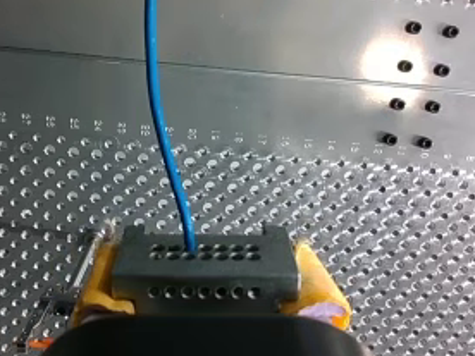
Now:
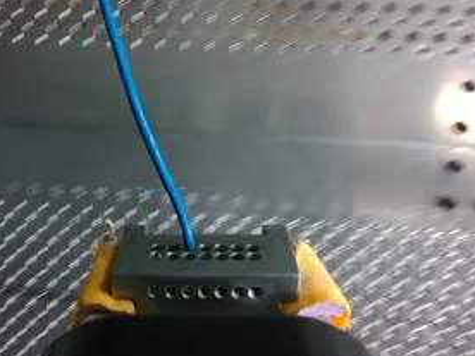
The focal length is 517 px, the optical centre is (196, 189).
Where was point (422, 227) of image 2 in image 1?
[365, 162]
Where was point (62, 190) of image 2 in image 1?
[6, 117]
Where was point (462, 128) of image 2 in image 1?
[408, 66]
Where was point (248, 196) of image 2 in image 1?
[198, 130]
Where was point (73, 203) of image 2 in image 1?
[21, 130]
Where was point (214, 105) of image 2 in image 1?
[169, 33]
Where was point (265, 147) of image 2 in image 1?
[219, 78]
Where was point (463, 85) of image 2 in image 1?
[408, 26]
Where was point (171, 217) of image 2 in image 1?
[123, 147]
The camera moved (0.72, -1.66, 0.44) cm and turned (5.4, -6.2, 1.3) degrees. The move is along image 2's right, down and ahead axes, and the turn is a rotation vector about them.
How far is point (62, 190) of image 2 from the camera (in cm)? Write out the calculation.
Same point in image 1: (6, 117)
Lens distortion: small
Corrected for the turn = (6, 117) rotated by (-5.4, 6.2, -1.3) degrees = (68, 171)
Disparity in y = 171 - 190 = -19 px
Pixels from centre = 171 - 189 = -18 px
Depth = (focal length * move down - pixels from centre * move ahead) / disparity = (517 * (-1.66) - (-18) * 0.44) / (-19) = (-858.22 - (-7.92)) / (-19) = -850.3 / (-19) = 44.8 cm
